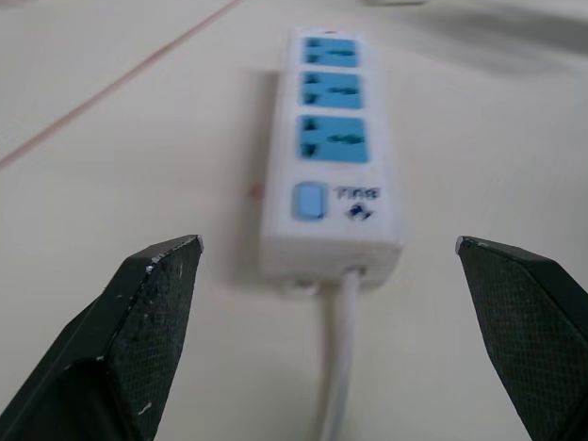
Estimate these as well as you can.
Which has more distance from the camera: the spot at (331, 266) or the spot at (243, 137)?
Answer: The spot at (243, 137)
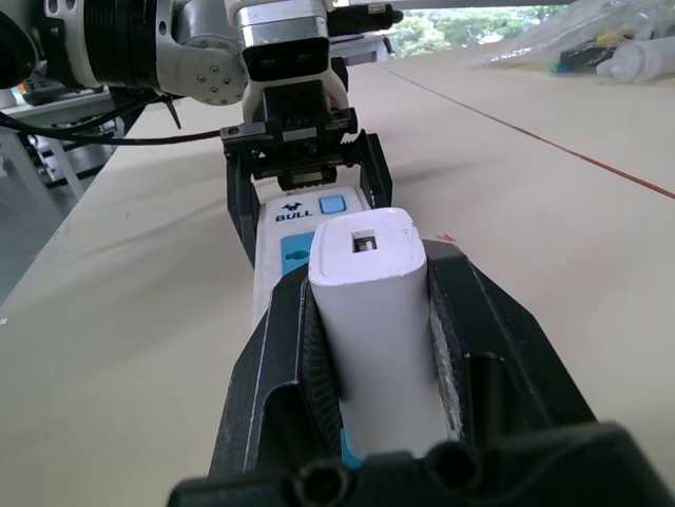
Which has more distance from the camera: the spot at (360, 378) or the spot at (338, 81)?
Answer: The spot at (338, 81)
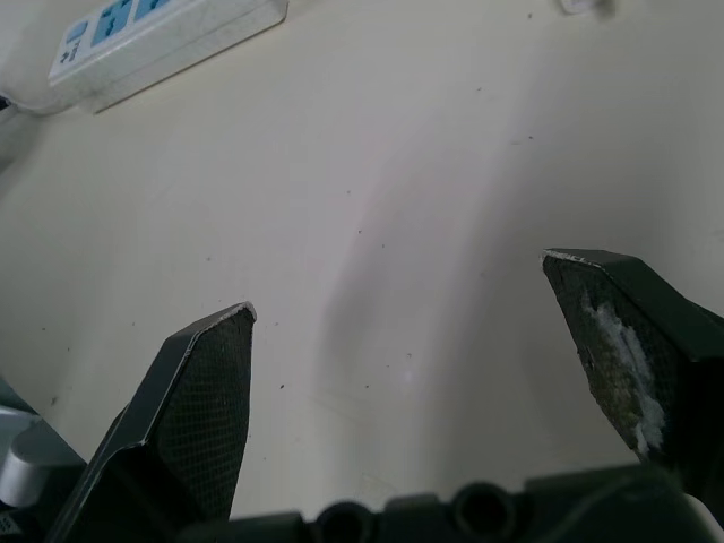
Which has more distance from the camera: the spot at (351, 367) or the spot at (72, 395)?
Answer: The spot at (72, 395)
